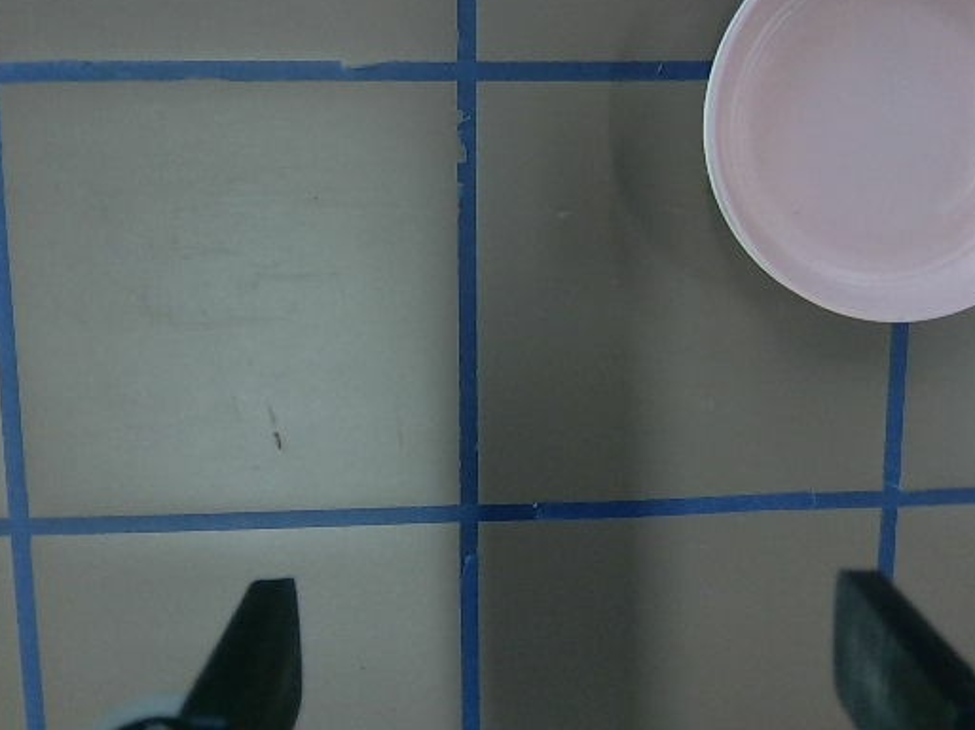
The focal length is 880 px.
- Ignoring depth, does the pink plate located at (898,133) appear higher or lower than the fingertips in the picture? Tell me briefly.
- The pink plate located at (898,133) is higher in the picture.
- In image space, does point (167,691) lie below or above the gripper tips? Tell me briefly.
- Point (167,691) appears below the gripper tips in the photo.
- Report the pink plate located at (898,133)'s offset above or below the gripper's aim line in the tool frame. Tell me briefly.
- The pink plate located at (898,133) is 9.9 cm up.
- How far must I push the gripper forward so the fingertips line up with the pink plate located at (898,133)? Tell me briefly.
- Still 32.5 cm.
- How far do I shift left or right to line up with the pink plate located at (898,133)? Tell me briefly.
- I'd say 20.2 cm to the right.
